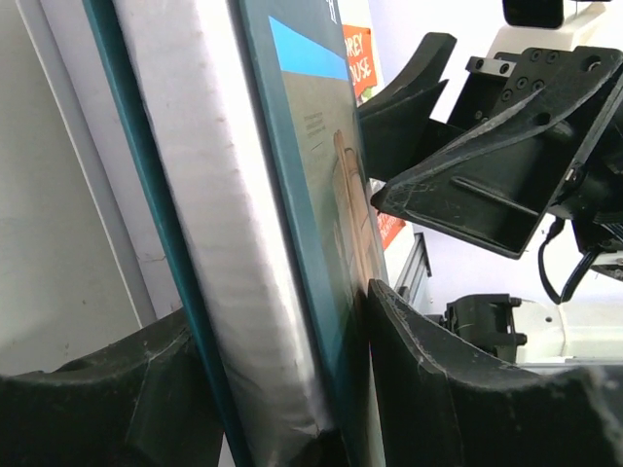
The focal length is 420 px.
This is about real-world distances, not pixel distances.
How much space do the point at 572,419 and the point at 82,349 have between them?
6.81 inches

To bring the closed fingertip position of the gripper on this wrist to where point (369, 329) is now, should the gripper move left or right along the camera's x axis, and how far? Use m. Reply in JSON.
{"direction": "right", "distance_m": 0.019}

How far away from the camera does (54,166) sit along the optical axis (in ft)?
0.530

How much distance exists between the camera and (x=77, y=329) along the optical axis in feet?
0.530

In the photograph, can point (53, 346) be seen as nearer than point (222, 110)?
No

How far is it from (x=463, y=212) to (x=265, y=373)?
0.149 metres

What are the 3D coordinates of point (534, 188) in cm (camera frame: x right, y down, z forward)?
(10.7, -2.2, 19.9)

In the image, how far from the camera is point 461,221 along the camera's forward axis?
0.656 feet

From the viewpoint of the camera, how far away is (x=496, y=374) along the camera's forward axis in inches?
2.44

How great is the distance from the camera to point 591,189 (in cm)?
27.0

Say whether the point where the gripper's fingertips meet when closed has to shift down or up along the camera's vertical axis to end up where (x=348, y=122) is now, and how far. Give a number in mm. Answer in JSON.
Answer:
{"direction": "up", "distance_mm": 66}

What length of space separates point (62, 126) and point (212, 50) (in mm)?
135

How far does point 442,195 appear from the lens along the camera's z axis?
190 mm

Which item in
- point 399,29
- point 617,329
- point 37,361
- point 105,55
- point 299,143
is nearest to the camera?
point 105,55

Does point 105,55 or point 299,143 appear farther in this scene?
point 299,143

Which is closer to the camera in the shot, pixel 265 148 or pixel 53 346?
pixel 265 148

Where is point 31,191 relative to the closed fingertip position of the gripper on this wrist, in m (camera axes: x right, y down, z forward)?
(-0.099, -0.033, 0.003)

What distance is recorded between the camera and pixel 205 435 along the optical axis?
93mm

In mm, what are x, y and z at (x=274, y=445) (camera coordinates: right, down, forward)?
(-7, 42, 83)

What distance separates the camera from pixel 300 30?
0.103 meters

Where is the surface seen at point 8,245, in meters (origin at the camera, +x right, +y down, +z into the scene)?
(-0.102, 0.004, 0.143)

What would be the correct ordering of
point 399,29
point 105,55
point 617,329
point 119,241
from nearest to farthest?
1. point 105,55
2. point 119,241
3. point 617,329
4. point 399,29

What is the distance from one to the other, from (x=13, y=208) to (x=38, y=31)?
0.070 m

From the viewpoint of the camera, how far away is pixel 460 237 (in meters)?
0.196

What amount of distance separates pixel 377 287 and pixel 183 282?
0.219 ft

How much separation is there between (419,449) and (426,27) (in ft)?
2.429

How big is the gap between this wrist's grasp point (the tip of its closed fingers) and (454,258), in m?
0.716
